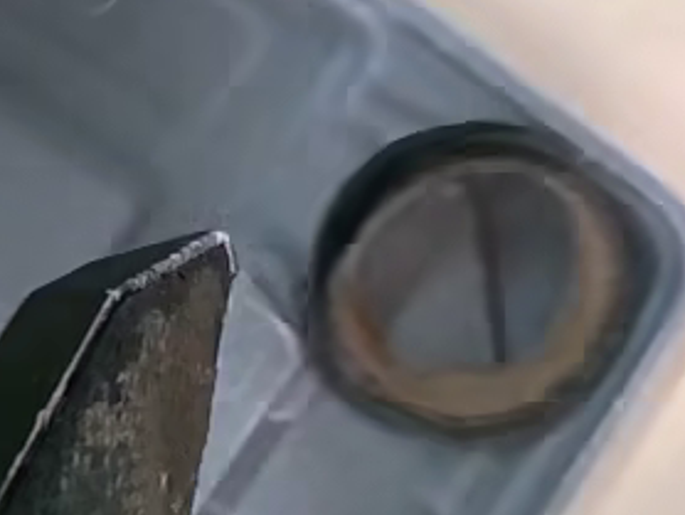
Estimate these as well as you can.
The depth at point (129,469) is 3.0 inches.
Relative to the camera, point (683,508) is deeper than point (264,50) by 0.8 inches.
The distance between the lens and the dark tape roll located at (476,274) is 5.2 inches.
